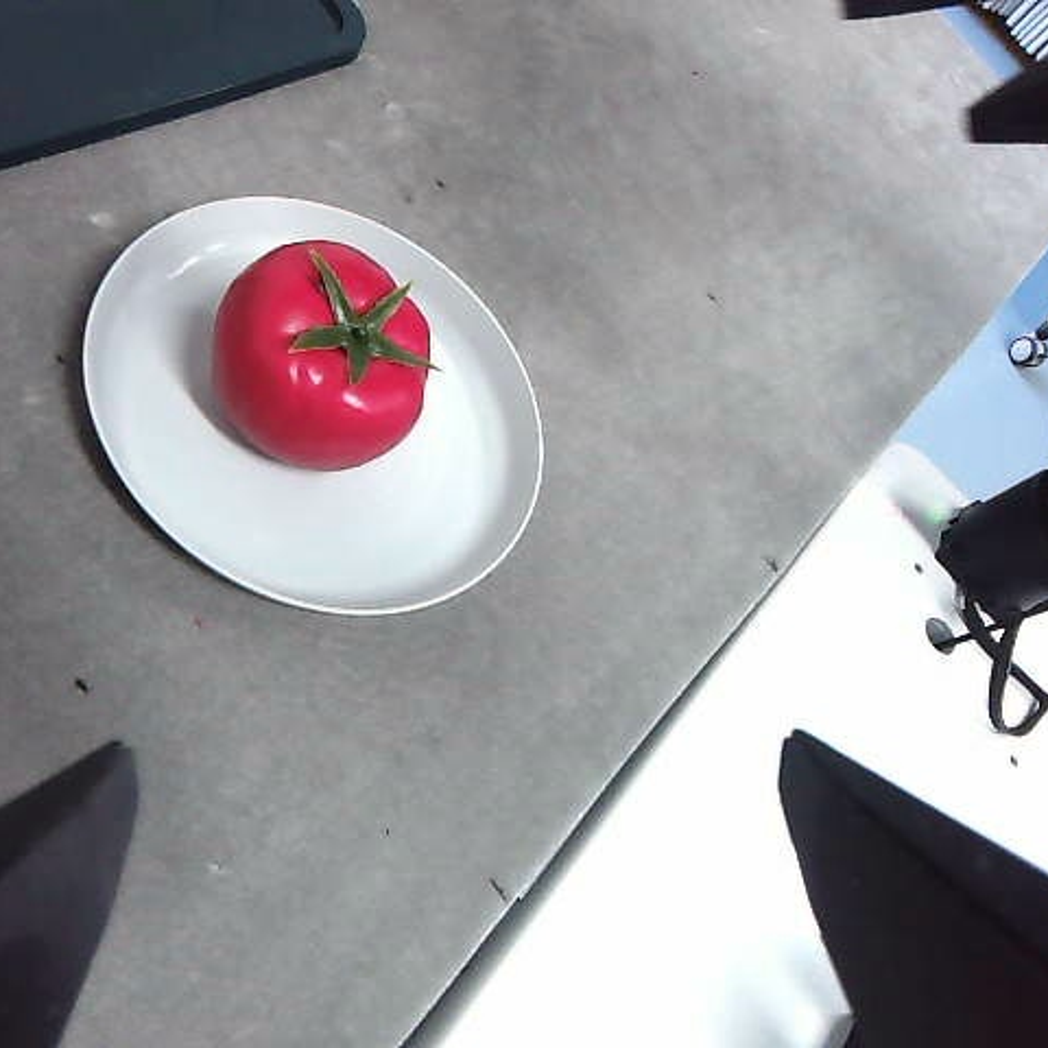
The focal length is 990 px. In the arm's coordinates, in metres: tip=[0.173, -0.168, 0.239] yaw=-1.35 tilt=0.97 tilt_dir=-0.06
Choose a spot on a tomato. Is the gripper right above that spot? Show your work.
Tomato: pixel (319, 356)
Going straight down, the gripper lands at: (183, 990)
Gap right in the picture ≈ 0.008 m
Gap up in the picture ≈ 0.197 m
Picture right, in the arm's axes = (cos(yaw), sin(yaw)) = (cos(-1.35), sin(-1.35)) = (0.219, -0.976)
Picture up, in the arm's axes = (-sin(yaw), cos(yaw)) = (0.976, 0.219)
Move = gap right · picture right + gap up · picture up = 0.008 · (0.219, -0.976) + 0.197 · (0.976, 0.219) = (0.194, 0.035) m
Goal = tip + move = (0.173, -0.168) + (0.194, 0.035) = (0.367, -0.133) m
Distance to move = √(0.194² + 0.035²) = 0.197 m
Lined up (within 0.02 m)? 0.197 ≥ 0.02, so no
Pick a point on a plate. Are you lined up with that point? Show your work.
Plate: pixel (426, 514)
Going straight down, the gripper lands at: (183, 990)
Gap right in the picture ≈ 0.070 m
Gap up in the picture ≈ 0.180 m
Picture right, in the arm's axes = (cos(yaw), sin(yaw)) = (cos(-1.35), sin(-1.35)) = (0.219, -0.976)
Picture up, in the arm's axes = (-sin(yaw), cos(yaw)) = (0.976, 0.219)
Move = gap right · picture right + gap up · picture up = 0.070 · (0.219, -0.976) + 0.180 · (0.976, 0.219) = (0.191, -0.029) m
Goal = tip + move = (0.173, -0.168) + (0.191, -0.029) = (0.364, -0.197) m
Distance to move = √(0.191² + (-0.029)²) = 0.193 m
Lined up (within 0.02 m)? 0.193 ≥ 0.02, so no
